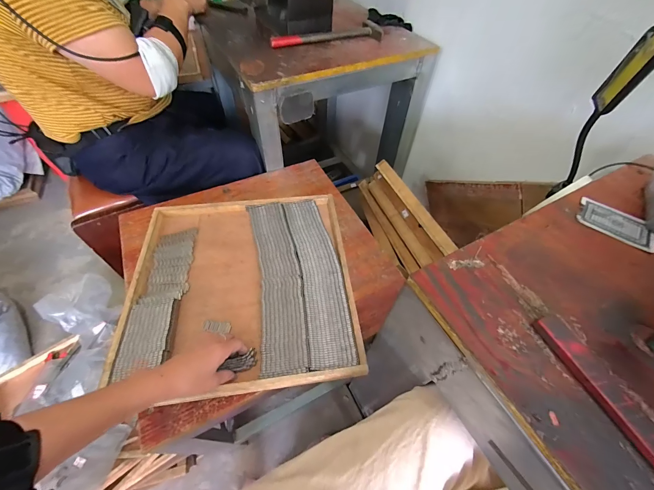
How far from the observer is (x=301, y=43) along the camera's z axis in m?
0.700

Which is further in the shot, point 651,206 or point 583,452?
point 651,206

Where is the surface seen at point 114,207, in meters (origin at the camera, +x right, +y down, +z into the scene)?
(-0.617, -0.110, 0.816)

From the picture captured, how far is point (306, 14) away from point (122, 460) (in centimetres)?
111.8

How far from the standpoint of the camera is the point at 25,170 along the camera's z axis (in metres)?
1.325

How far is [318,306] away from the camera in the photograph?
0.501 metres

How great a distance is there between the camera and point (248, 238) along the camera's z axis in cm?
61.0

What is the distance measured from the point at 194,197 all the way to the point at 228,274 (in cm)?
26.3

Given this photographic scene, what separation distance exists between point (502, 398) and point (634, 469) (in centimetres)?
9.5

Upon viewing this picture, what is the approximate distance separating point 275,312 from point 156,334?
0.641ft

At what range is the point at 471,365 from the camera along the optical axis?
270mm

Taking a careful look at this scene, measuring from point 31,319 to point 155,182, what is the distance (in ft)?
2.484

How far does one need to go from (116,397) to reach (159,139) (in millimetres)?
615

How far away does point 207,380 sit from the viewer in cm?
37.5

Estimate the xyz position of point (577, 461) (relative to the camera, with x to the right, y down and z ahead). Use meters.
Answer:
(0.193, 0.167, 0.217)

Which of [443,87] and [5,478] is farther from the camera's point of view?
[443,87]

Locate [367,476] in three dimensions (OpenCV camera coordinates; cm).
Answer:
(4.7, 26.9, 32.7)

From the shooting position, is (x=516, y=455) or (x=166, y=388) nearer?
(x=516, y=455)

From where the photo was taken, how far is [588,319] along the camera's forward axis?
28.7 cm

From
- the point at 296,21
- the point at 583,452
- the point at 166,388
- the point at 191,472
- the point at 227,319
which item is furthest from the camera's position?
the point at 191,472

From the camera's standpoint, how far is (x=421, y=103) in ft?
2.803

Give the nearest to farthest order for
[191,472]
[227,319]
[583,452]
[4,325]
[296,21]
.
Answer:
1. [583,452]
2. [227,319]
3. [296,21]
4. [191,472]
5. [4,325]

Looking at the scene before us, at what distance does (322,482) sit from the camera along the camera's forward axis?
33.3cm
